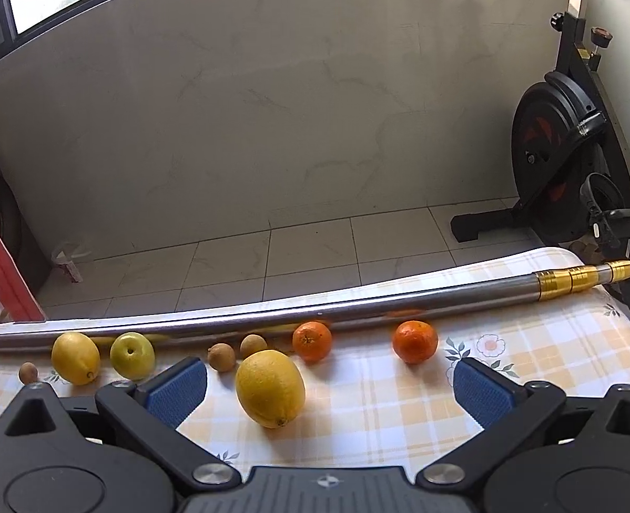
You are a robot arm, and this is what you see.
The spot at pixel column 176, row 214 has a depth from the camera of 1.43 m.
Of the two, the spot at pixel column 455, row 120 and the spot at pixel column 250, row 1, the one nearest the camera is the spot at pixel column 250, row 1.
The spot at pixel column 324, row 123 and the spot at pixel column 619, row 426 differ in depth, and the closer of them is the spot at pixel column 619, row 426.
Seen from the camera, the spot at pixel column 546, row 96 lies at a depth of 0.88 m.
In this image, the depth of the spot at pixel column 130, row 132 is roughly 1.23 m.
